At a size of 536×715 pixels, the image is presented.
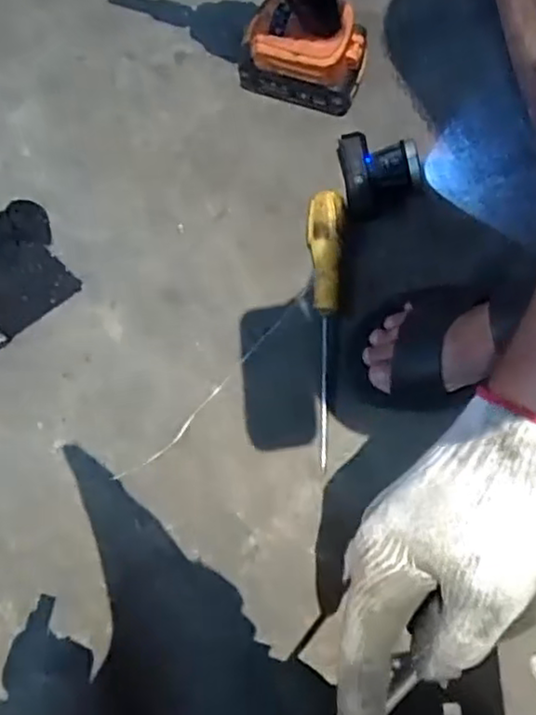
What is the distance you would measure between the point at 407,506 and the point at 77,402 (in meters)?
0.418

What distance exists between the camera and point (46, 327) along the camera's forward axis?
0.629 metres

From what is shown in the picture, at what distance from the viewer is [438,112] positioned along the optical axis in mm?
613

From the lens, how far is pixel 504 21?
393 millimetres

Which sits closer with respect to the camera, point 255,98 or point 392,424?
point 392,424

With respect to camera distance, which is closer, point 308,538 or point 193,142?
point 308,538

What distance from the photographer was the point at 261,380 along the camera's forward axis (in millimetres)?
588

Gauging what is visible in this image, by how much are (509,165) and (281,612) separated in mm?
447

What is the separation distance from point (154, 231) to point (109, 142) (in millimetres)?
105

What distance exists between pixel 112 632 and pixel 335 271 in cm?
35.9

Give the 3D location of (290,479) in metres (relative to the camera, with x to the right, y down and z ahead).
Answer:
(0.021, 0.104, 0.591)

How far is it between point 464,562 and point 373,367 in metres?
0.313

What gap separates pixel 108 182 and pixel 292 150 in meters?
0.179

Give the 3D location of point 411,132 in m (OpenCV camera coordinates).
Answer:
(0.140, -0.219, 0.623)

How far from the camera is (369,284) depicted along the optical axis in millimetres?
586

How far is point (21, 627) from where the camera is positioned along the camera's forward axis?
1.975 feet

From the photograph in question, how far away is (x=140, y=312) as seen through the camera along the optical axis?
2.055 feet

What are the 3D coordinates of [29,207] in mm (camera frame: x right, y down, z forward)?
(-223, -143, 640)

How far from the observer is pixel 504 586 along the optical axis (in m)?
0.246

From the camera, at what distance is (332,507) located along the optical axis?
0.586m
